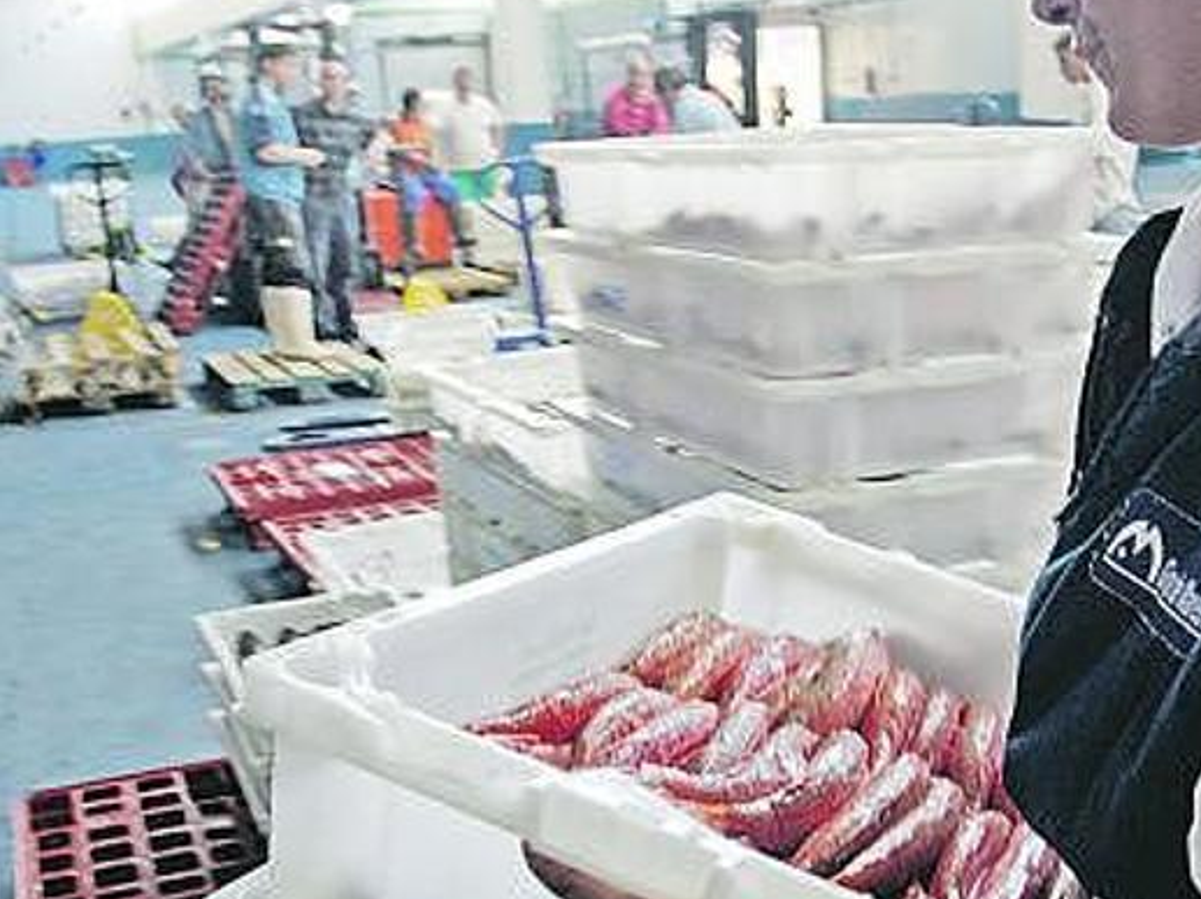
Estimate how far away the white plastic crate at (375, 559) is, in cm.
380.0
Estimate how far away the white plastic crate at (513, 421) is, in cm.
288.9
